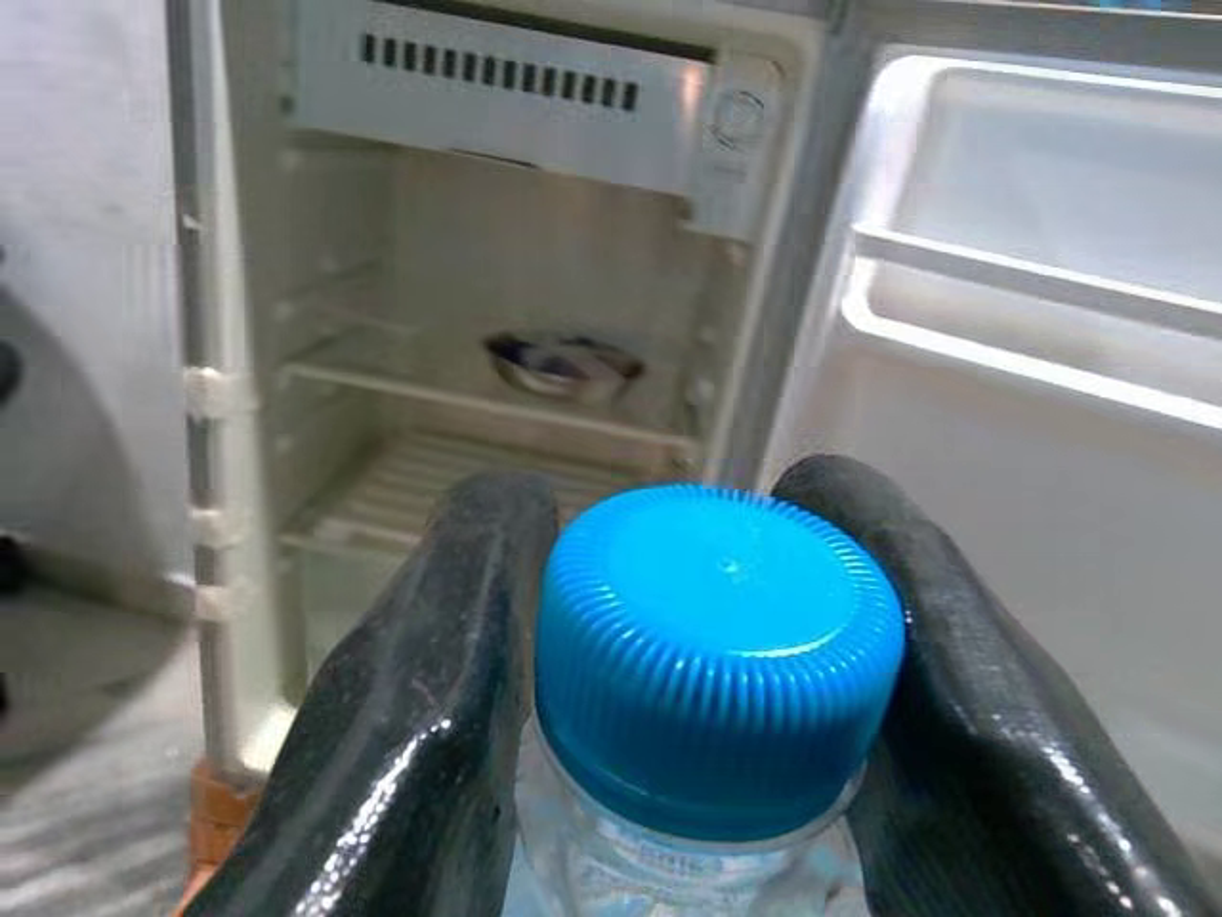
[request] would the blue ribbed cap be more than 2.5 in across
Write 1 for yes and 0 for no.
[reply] 0
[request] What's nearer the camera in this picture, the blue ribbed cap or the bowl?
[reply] The blue ribbed cap
